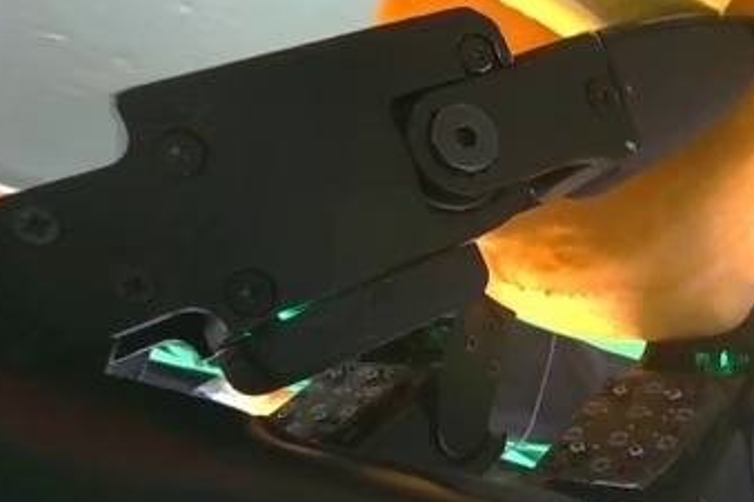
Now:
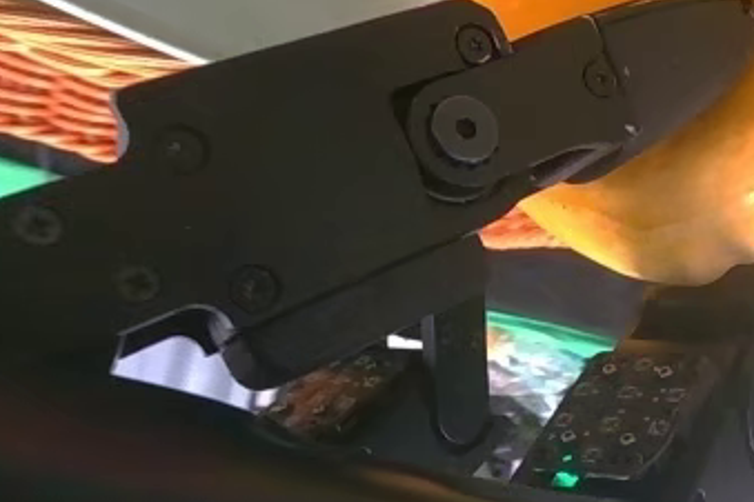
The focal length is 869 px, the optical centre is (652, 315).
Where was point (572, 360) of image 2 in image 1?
hidden
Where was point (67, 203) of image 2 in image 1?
on the gripper
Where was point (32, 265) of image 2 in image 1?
on the gripper
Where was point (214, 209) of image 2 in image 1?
on the gripper
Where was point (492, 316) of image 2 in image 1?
hidden
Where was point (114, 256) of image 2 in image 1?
on the gripper
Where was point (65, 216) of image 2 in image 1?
on the gripper
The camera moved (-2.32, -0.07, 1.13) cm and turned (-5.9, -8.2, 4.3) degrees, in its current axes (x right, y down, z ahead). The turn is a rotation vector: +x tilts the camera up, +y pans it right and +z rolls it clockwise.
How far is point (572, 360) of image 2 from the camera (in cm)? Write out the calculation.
Match in image 1: hidden, so can't triangulate
Depth by eye ≈ 103.8 cm
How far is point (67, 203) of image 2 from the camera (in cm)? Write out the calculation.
Match in image 1: it moves with the camera, so can't triangulate
Depth by eye ≈ 6.2 cm
